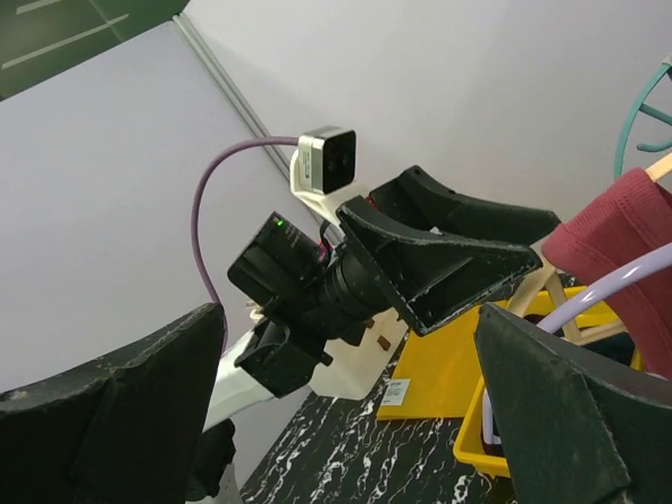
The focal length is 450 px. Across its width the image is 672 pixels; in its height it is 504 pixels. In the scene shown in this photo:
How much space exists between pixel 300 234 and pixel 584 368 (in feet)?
0.963

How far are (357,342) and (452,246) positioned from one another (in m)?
0.156

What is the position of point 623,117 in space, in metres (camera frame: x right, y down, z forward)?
(0.468, -0.219, 0.703)

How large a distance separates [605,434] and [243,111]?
3.966 ft

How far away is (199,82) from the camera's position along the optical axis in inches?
44.63

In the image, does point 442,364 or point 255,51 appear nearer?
point 442,364

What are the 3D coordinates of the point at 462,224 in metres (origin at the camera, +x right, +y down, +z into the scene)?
(0.093, -0.020, 0.325)

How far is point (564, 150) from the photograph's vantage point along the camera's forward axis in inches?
31.11

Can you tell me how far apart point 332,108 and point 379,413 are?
26.88 inches

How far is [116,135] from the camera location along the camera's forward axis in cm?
99.1

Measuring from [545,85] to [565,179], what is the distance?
0.614ft

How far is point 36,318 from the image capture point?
85.4 centimetres

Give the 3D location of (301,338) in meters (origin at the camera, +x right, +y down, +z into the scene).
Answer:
(-0.029, 0.074, 0.382)

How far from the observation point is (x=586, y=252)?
264 mm

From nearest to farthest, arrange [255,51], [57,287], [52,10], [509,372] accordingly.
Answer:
[509,372], [57,287], [255,51], [52,10]

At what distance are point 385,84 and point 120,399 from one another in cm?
91.2

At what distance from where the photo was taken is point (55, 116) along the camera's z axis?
0.924 meters

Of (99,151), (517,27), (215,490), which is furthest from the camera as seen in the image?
(99,151)

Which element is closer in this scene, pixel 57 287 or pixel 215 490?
pixel 215 490

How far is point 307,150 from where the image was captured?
31.6cm

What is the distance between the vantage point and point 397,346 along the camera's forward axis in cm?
110.2

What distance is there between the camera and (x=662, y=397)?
6.8cm

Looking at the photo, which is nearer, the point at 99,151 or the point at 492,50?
the point at 492,50
